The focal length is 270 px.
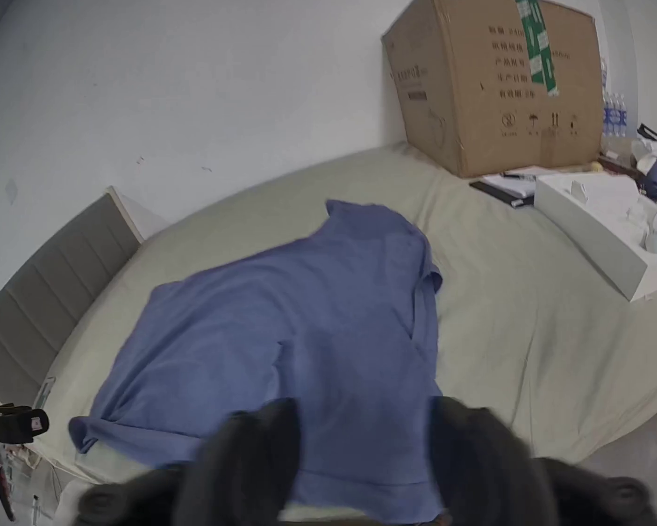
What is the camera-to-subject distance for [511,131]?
514mm

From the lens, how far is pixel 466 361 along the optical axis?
0.768ft

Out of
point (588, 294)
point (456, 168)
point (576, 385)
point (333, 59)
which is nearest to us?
point (576, 385)

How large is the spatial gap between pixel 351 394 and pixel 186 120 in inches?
51.87

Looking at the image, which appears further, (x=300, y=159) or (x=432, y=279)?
(x=300, y=159)

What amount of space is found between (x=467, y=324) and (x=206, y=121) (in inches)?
50.42

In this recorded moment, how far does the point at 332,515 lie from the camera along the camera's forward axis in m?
0.157

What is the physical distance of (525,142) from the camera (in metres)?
0.524

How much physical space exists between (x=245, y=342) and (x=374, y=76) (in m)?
1.128

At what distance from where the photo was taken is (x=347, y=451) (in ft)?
0.630

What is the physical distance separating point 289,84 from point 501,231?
103.3 centimetres

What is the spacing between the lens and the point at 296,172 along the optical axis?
1115mm

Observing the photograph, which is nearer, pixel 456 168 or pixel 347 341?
pixel 347 341

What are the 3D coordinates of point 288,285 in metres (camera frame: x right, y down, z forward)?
(-0.065, 0.035, 0.425)

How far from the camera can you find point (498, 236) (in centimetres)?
37.2

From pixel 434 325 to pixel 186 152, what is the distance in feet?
4.307

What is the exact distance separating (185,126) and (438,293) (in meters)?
1.290

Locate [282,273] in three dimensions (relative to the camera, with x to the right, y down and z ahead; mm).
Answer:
(-79, 17, 457)

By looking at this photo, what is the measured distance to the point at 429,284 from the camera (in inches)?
12.93

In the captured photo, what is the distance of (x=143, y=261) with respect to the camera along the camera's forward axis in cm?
94.1

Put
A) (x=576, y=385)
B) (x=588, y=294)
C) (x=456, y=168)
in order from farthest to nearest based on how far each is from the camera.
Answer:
(x=456, y=168) → (x=588, y=294) → (x=576, y=385)

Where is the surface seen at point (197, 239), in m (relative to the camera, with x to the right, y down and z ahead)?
(-0.446, -0.088, 0.843)

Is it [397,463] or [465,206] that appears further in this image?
[465,206]
